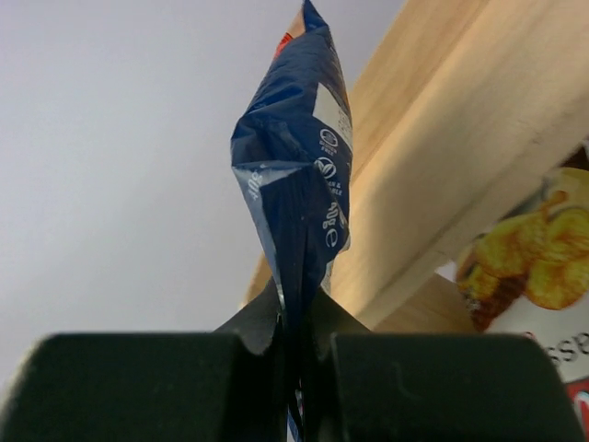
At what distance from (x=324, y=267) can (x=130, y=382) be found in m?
0.078

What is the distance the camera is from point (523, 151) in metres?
0.142

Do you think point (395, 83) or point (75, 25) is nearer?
point (395, 83)

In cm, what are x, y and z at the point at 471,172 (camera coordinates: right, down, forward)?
(8.2, -2.5, 16.9)

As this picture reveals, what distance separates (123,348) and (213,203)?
50.3 centimetres

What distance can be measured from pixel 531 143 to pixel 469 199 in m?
0.032

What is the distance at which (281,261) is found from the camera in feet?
0.299

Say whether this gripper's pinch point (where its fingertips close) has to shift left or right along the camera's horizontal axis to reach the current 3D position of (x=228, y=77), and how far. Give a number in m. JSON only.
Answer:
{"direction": "left", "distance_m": 0.093}

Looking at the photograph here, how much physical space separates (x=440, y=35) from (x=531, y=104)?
6.51 inches

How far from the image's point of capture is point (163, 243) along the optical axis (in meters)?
0.529

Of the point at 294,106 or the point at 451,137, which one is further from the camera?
the point at 451,137

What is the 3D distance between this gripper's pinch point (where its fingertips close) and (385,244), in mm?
89

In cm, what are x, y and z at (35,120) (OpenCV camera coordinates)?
(-35.7, -14.3, 48.4)

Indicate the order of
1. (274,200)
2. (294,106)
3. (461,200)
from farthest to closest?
(461,200)
(294,106)
(274,200)

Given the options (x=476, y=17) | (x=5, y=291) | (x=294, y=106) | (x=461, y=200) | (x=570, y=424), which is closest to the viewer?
(x=570, y=424)

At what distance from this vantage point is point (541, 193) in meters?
0.303

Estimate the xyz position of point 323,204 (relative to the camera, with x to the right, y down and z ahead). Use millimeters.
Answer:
(7, -6, 105)

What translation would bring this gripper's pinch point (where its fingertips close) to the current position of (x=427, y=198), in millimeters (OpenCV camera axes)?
(73, -34, 49)

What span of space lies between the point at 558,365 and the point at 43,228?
1.994 feet

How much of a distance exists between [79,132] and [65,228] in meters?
0.139

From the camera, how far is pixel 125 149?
0.503 meters

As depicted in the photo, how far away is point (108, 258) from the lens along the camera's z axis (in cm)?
52.4

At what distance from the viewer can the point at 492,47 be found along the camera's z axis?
0.216 metres

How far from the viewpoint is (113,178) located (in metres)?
0.508

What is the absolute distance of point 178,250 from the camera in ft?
1.747

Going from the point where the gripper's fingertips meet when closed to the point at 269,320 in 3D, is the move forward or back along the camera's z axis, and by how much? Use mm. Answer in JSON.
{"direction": "back", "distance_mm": 62}

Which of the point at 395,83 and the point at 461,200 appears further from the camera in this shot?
the point at 395,83
